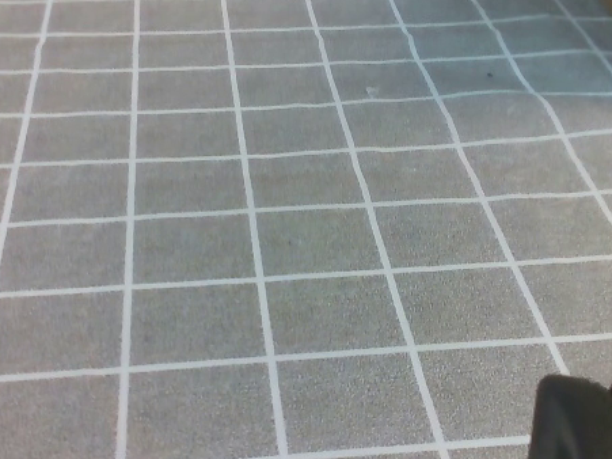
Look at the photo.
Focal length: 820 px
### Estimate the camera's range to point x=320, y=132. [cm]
37.9 centimetres

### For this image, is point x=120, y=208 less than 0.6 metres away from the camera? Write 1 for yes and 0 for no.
1

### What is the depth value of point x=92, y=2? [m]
0.468 metres

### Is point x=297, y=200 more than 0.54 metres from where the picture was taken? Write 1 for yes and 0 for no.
0

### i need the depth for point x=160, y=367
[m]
0.270 metres

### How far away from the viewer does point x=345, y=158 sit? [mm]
364 millimetres

